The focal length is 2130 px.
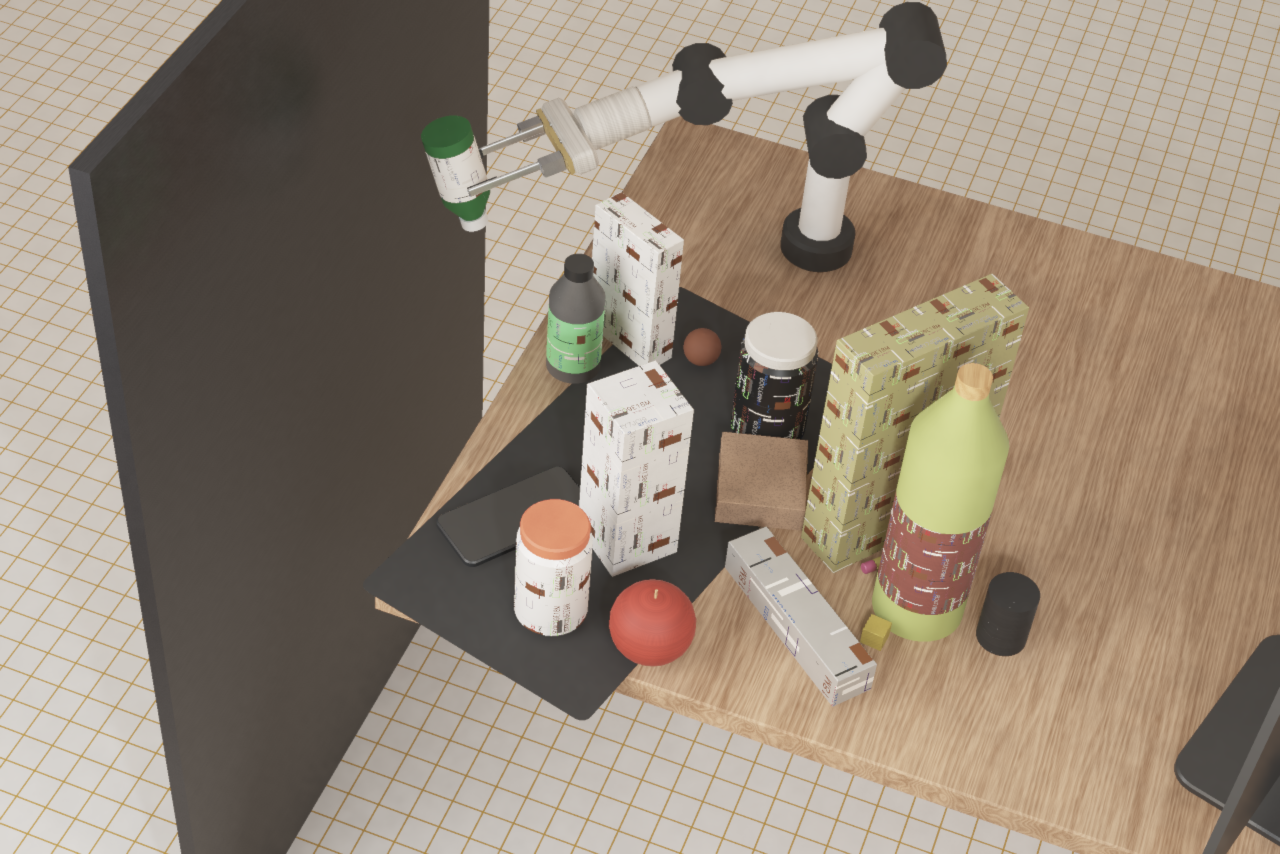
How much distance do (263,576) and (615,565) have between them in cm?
55.8

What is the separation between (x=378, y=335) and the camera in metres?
2.538

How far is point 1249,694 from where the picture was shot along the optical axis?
1.984 meters

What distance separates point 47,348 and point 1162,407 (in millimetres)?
1913

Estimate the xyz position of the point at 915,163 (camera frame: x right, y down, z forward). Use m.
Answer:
(0.504, -0.482, 3.904)

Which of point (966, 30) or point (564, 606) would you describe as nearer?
point (564, 606)

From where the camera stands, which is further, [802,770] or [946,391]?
[802,770]

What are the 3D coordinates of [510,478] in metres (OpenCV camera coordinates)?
(-0.129, 0.051, 2.124)

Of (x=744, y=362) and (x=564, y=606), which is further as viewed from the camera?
(x=744, y=362)

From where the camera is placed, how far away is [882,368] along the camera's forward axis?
1878mm

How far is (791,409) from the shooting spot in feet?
6.974

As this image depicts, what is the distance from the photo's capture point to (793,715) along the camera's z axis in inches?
76.61

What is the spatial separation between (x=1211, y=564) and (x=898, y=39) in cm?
61.1

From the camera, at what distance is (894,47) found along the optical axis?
2.162m

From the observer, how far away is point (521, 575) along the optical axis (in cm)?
194.4

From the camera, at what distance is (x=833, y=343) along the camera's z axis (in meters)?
2.290

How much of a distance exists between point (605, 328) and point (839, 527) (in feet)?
1.265
